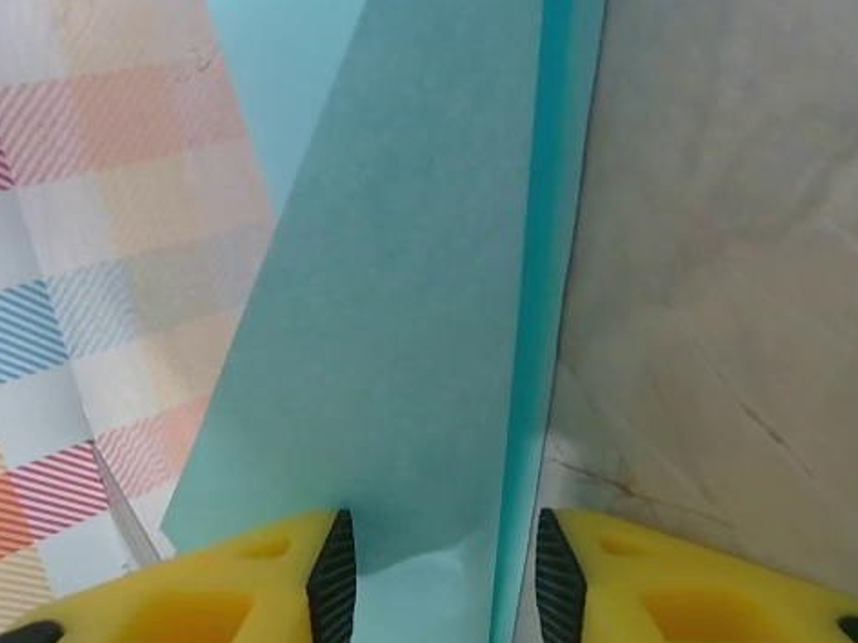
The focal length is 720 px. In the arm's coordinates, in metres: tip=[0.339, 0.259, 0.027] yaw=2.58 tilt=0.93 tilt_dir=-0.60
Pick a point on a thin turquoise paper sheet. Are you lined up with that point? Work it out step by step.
Thin turquoise paper sheet: at (375, 391)
Where the gripper would land if lowered vertically: (453, 539)
Gap right in the picture ≈ -0.009 m
Gap up in the picture ≈ 0.022 m
Picture right, in the arm's axes = (cos(yaw), sin(yaw)) = (cos(2.58), sin(2.58)) = (-0.846, 0.533)
Picture up, in the arm's axes = (-sin(yaw), cos(yaw)) = (-0.533, -0.846)
Move = gap right · picture right + gap up · picture up = -0.009 · (-0.846, 0.533) + 0.022 · (-0.533, -0.846) = (-0.004, -0.023) m
Target = tip + move = (0.339, 0.259) + (-0.004, -0.023) = (0.335, 0.236) m
Length of the move = √((-0.004)² + (-0.023)²) = 0.023 m
Lined up (within 0.02 m)? 0.023 ≥ 0.02, so no
